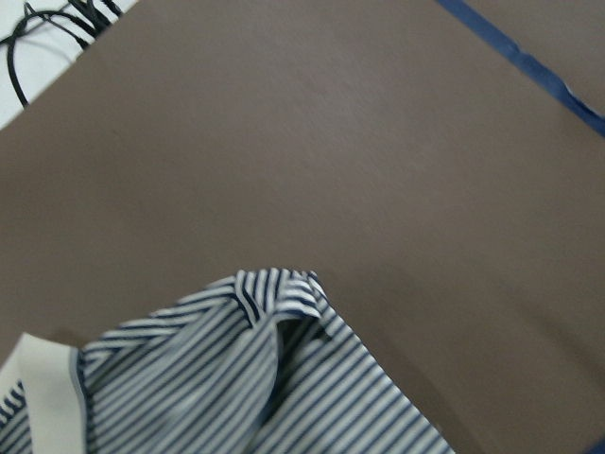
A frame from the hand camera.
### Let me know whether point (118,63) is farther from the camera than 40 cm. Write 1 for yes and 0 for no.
0

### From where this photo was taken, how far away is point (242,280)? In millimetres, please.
243

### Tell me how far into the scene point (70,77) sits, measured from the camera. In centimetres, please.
33.1

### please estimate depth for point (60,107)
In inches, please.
12.9

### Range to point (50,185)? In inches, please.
12.3

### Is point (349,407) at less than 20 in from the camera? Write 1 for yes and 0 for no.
1

